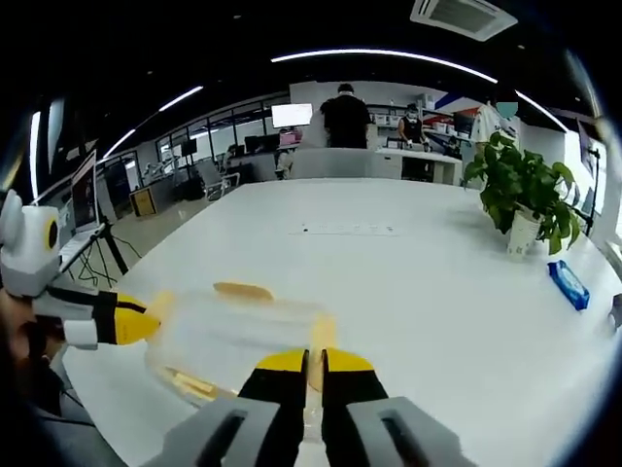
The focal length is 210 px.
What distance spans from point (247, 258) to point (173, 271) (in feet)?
0.630

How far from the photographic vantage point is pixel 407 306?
274mm

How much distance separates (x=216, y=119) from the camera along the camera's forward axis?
3890mm

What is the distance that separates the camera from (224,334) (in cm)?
22.8

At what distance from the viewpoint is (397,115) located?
331.6 cm

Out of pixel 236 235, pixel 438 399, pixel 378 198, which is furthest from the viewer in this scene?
pixel 378 198

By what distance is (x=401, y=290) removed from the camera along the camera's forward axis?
30.6cm

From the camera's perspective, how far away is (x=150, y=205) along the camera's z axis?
10.892 ft

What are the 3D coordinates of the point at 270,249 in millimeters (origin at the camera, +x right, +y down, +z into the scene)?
(-95, 1, 448)

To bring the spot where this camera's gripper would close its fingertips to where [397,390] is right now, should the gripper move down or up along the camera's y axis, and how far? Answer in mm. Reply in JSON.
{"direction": "down", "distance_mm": 99}

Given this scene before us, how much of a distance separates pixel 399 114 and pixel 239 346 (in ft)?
15.192

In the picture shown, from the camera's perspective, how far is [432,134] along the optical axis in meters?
2.842

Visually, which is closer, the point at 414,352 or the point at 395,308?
the point at 414,352

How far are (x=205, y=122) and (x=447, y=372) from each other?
578.8 cm

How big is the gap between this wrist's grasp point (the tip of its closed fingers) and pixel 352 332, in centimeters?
14.0

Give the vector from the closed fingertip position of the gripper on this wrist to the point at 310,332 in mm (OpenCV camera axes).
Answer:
(-15, 40, 94)

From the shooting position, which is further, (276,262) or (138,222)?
(138,222)

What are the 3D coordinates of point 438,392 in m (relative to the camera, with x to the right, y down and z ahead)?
(0.140, 0.161, 0.154)

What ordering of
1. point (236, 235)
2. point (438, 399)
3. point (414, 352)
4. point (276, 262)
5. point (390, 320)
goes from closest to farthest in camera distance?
1. point (438, 399)
2. point (414, 352)
3. point (390, 320)
4. point (276, 262)
5. point (236, 235)

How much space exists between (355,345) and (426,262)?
0.235 meters

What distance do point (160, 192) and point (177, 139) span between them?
187.6cm

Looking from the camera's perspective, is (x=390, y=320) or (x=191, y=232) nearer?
(x=390, y=320)

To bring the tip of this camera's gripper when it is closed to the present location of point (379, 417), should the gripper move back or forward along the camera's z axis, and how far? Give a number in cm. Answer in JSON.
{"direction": "back", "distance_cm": 8.2}

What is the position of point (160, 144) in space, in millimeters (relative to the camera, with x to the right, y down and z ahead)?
(-4378, -3001, 4077)

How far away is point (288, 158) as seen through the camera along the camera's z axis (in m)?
3.407

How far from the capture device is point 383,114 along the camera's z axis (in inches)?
135.33

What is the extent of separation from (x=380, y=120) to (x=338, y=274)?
4411 mm
